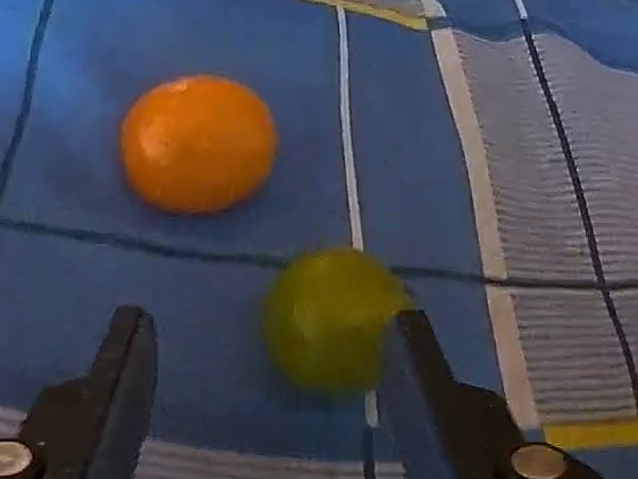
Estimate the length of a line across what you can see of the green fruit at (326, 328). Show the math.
Real span ≈ 3.3 cm
Edges: (300, 389), (362, 250)
Span in the image = √((362 - 300)² + (389 - 250)²) = 152 px
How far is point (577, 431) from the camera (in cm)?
15.2
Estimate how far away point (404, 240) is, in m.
0.185
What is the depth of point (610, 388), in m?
0.161
